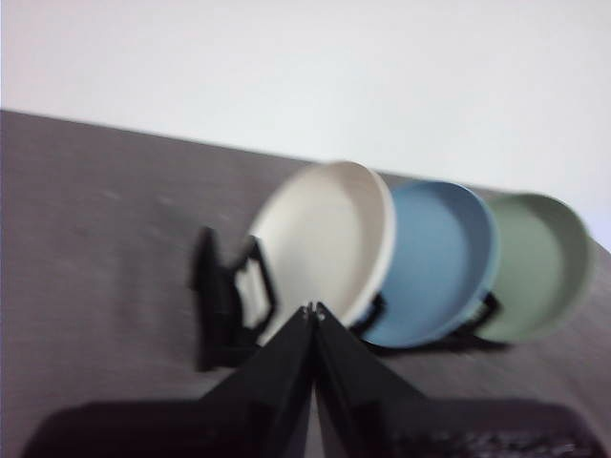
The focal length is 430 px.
[INFO] measured fingertip distance to the yellow plate at pixel (326, 242): 32.1 cm
[INFO] gripper advance to level with the plate rack at pixel (224, 305): 21.4 cm
[INFO] lateral gap to the plate rack at pixel (224, 305): left: 7.5 cm
